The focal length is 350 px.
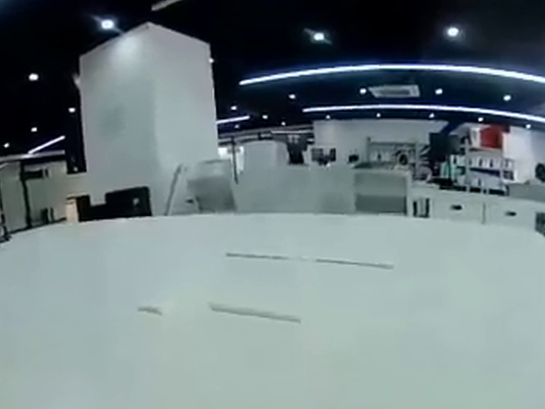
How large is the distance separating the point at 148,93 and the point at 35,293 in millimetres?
2860

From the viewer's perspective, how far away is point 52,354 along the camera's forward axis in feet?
0.853

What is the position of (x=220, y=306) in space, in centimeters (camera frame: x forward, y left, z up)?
(37.5, 5.8, -11.3)

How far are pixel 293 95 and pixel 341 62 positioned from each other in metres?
1.072

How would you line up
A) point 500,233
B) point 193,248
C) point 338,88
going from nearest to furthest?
point 193,248 → point 500,233 → point 338,88

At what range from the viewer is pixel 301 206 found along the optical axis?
137.0 centimetres

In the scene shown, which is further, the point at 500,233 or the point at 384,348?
the point at 500,233

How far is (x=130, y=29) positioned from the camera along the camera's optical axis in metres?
2.959

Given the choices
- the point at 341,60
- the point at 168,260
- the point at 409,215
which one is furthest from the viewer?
the point at 341,60

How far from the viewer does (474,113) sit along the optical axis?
5.555 meters

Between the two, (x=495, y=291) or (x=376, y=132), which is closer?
(x=495, y=291)

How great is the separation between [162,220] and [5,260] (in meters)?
0.623

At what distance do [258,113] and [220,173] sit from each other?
3.078 meters

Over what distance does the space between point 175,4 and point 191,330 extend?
12.194ft

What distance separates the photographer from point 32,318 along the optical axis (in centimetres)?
34.8

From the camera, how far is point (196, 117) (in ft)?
11.668

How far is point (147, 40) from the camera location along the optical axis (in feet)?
9.527

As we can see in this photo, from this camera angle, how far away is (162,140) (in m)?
3.063

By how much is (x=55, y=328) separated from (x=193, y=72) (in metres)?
3.589

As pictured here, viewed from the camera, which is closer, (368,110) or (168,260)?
(168,260)

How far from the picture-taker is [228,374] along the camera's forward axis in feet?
0.778

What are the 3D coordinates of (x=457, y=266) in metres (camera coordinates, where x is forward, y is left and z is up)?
(0.513, -0.305, -0.083)

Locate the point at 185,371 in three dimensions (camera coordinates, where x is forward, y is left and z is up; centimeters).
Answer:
(24.1, 6.6, -12.7)
